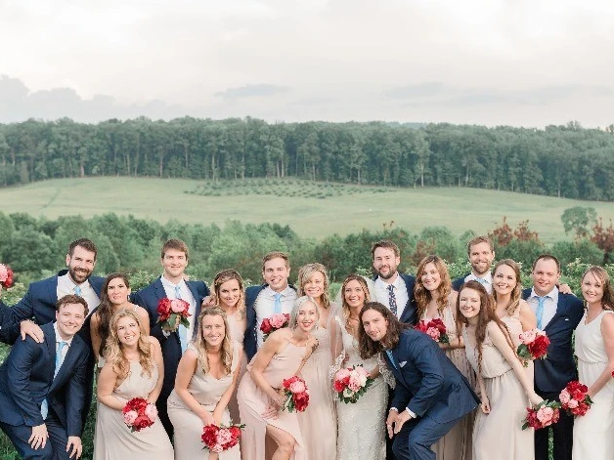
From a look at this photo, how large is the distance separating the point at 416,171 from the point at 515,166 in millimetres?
7595

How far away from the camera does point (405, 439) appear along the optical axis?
8.36 m

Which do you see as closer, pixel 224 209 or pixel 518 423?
pixel 518 423

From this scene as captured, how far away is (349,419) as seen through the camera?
28.9 feet

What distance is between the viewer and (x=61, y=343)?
8419 mm

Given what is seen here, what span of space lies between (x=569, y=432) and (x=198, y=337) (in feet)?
12.3

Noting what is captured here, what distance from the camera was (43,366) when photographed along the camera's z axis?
8244 mm

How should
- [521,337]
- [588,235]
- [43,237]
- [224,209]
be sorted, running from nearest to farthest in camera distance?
[521,337]
[588,235]
[43,237]
[224,209]

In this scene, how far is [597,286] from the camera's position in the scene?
822 cm

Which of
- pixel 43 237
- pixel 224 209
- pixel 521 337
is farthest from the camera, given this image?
pixel 224 209

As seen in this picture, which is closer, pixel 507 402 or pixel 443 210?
pixel 507 402

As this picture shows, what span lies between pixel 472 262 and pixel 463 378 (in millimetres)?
1381

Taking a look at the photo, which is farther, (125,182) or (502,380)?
(125,182)

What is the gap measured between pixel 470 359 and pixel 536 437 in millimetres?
1135

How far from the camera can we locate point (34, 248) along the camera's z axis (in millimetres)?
62227

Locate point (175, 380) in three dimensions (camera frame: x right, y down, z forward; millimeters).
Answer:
(-1250, 1437, 8641)

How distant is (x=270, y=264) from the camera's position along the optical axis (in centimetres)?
912

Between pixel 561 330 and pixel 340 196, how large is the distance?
61.0 m

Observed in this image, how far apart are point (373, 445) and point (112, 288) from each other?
2945 millimetres

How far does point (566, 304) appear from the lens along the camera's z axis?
862cm

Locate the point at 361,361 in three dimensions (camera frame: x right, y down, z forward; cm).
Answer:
(52, 126, 855)

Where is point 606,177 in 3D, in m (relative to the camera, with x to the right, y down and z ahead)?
(20.81, -3.68, 61.28)

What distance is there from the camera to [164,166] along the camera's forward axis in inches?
3125
